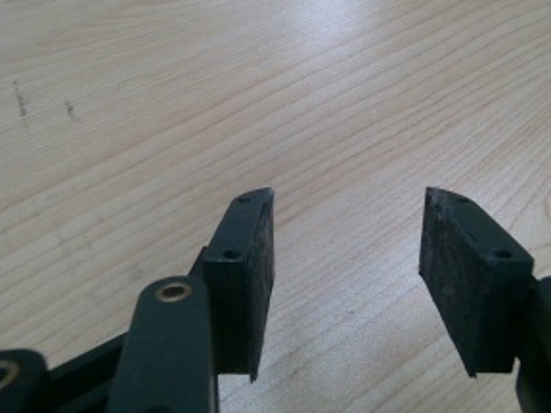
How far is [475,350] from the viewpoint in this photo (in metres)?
0.08

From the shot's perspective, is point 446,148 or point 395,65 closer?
point 446,148

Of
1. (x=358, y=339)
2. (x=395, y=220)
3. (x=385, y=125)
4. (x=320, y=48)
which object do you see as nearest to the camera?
(x=358, y=339)

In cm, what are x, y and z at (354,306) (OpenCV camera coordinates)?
(2.8, 3.5, 14.3)

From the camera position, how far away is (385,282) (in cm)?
14.7

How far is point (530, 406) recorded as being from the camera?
6.7cm

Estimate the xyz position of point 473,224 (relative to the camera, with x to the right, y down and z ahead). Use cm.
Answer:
(4.0, 0.4, 8.1)

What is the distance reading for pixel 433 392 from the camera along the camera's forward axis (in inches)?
4.96

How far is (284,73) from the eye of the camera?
209mm

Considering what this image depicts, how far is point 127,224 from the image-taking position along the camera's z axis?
0.17m

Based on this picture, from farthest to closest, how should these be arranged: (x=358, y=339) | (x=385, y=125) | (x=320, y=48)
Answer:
(x=320, y=48) > (x=385, y=125) > (x=358, y=339)

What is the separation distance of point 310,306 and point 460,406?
0.06 m

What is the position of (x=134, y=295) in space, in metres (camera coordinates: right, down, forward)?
(-0.050, 0.032, 0.154)

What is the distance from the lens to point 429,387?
12.7 cm

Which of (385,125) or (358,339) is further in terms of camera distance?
(385,125)

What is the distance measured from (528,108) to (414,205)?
0.08 meters

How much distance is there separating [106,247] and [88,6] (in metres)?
0.17

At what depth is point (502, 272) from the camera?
2.71 inches

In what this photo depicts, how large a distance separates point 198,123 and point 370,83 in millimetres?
85

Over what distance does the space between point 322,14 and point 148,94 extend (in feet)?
0.35

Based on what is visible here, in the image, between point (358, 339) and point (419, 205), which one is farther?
point (419, 205)

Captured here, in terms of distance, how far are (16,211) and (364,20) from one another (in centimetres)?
19.5

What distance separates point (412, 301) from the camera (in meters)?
0.14
